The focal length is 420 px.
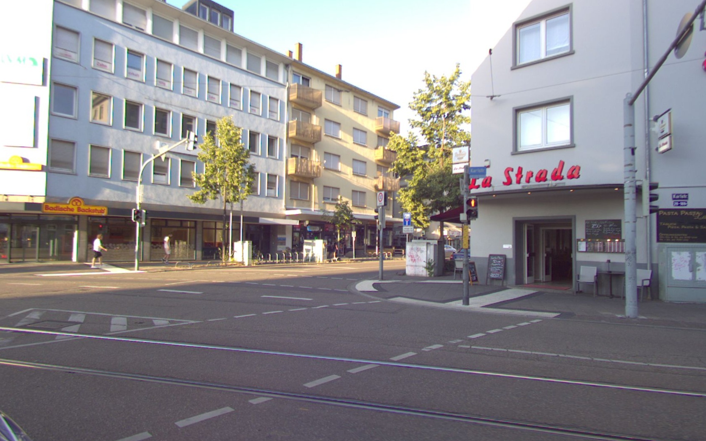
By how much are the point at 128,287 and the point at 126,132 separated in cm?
1528

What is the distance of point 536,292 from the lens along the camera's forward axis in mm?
13820

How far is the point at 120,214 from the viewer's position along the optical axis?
23.5 meters

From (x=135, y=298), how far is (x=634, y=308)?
12.3m

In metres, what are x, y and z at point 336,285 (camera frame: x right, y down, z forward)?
(-0.63, 2.41, 16.01)

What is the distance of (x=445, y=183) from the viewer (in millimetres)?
20727

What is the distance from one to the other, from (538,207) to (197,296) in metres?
11.5

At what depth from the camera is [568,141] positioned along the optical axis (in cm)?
1650

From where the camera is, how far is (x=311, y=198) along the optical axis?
122 feet

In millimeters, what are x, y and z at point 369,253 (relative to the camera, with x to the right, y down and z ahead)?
(1640, 3287, 42829)

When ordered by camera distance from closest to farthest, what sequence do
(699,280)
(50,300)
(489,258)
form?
(50,300), (699,280), (489,258)

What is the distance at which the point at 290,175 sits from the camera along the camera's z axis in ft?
115

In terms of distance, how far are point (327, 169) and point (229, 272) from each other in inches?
740

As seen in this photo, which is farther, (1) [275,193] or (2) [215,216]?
(1) [275,193]

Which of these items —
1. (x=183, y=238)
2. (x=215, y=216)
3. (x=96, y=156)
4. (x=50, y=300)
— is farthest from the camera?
(x=183, y=238)

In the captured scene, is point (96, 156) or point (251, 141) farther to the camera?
point (251, 141)

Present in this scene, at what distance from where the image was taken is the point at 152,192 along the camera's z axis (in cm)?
2656

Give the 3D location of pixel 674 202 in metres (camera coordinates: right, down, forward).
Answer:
(9.47, -0.50, 12.65)

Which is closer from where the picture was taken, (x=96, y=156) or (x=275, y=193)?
(x=96, y=156)

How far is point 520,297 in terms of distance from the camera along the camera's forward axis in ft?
42.0

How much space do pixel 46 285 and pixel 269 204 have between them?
65.1 ft

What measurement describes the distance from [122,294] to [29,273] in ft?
39.5

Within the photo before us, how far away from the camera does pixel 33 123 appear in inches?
866
